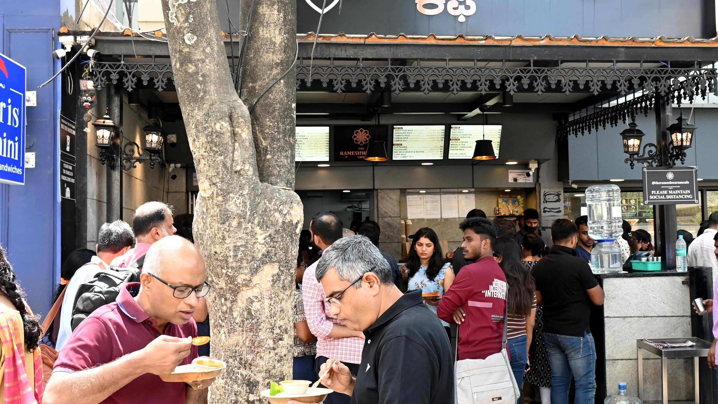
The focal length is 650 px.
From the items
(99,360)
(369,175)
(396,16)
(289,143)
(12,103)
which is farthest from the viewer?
(369,175)

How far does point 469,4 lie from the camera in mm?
7028

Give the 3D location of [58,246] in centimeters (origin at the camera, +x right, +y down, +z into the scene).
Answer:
(-274, 40, 594)

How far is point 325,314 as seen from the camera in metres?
4.50

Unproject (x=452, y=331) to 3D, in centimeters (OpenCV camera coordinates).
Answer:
(83, 115, 583)

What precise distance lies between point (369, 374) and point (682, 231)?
9.66 metres

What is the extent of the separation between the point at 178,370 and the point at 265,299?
444mm

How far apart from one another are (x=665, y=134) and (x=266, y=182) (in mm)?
6229

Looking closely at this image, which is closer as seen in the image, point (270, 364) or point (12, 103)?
point (270, 364)

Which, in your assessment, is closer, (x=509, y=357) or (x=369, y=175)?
(x=509, y=357)

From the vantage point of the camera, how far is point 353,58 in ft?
21.6

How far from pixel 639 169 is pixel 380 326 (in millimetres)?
10297

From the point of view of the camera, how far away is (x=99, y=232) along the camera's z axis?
5428 millimetres

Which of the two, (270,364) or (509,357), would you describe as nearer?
(270,364)

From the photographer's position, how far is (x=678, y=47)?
6.63 meters

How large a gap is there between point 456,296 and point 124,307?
3.23 meters

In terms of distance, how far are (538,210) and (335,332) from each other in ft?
24.6

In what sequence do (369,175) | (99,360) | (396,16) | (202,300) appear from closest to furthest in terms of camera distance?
1. (99,360)
2. (202,300)
3. (396,16)
4. (369,175)

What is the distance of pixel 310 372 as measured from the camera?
17.2 feet

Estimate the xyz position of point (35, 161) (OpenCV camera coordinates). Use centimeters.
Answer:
(-296, -37, 594)

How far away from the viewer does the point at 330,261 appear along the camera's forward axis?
246 centimetres

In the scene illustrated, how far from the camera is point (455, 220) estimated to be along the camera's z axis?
11298 mm

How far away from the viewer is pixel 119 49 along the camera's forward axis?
6269 mm
